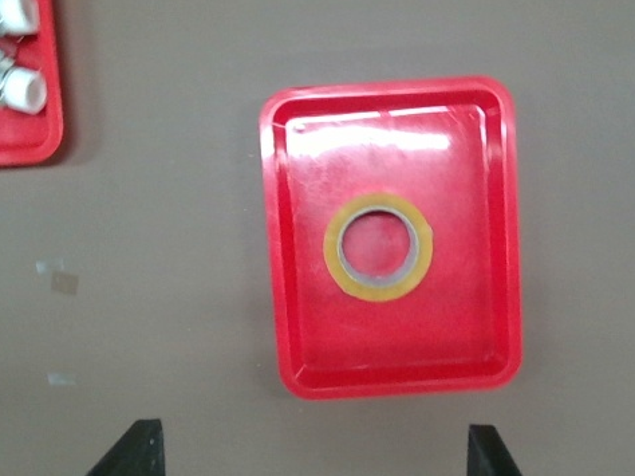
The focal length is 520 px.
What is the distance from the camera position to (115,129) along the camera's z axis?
1.923 ft

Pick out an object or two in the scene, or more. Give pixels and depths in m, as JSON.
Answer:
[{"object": "tray", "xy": [304, 325], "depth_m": 0.588}]

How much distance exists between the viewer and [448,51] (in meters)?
0.552

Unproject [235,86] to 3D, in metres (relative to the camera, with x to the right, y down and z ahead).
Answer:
(-0.089, -0.164, 0.573)

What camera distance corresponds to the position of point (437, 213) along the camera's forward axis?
56.8 centimetres

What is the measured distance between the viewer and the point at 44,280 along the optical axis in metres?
0.607

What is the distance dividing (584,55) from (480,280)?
269 mm

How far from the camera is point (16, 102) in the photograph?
1.804 feet

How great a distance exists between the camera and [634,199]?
54.9 centimetres

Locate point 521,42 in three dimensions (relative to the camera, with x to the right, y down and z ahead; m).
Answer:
(0.220, -0.211, 0.545)

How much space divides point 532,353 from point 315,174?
12.52 inches

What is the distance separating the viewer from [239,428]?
605 mm

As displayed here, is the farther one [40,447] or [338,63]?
[40,447]

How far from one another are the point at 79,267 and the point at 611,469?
2.157 ft

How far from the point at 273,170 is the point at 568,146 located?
322 mm

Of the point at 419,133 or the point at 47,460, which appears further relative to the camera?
the point at 47,460

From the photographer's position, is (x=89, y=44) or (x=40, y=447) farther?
(x=40, y=447)

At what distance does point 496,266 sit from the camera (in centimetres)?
55.9
